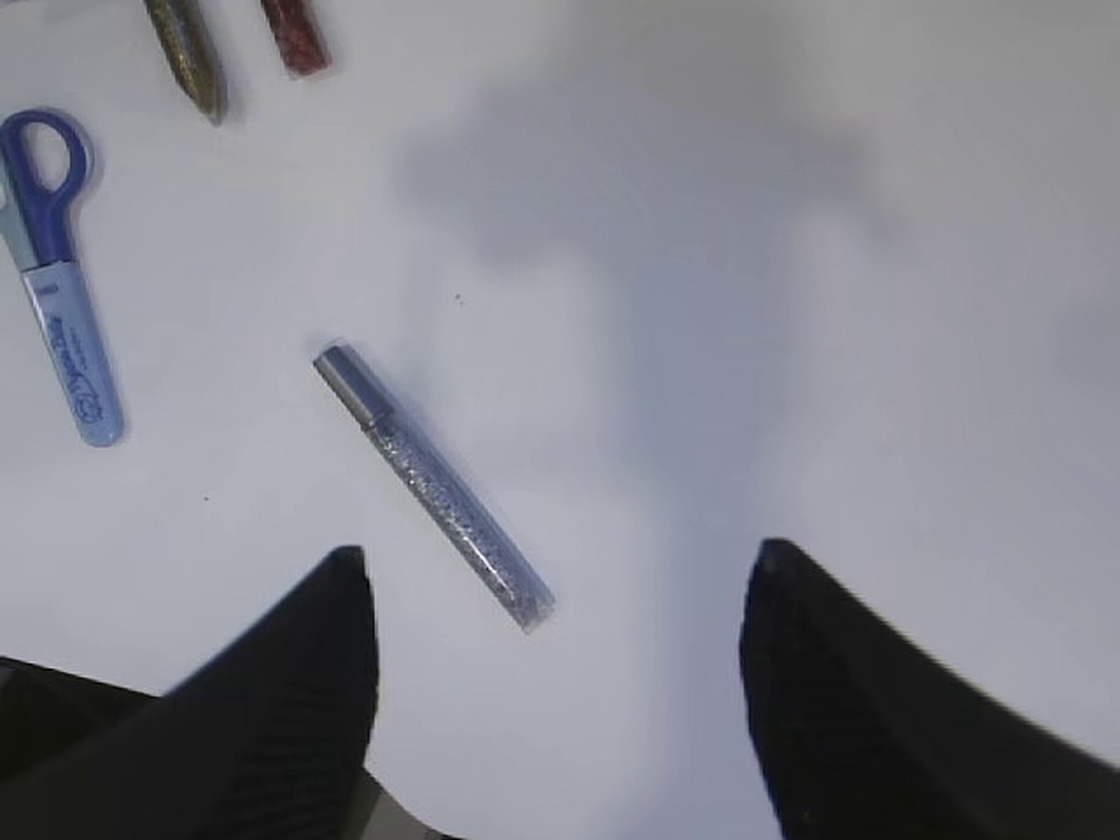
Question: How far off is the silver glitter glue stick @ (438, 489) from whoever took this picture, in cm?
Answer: Depth: 32 centimeters.

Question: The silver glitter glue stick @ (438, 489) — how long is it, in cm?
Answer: I make the silver glitter glue stick @ (438, 489) about 13 centimeters.

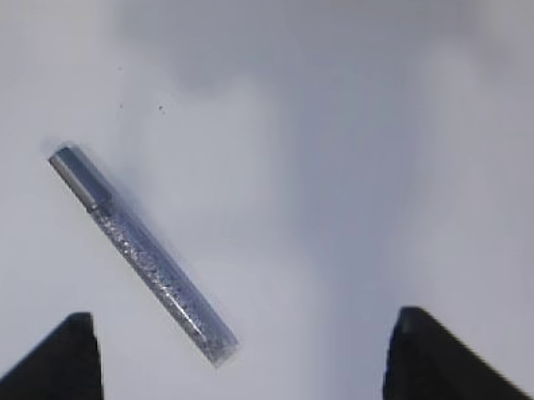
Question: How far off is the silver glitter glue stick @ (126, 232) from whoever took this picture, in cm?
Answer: Depth: 32 centimeters.

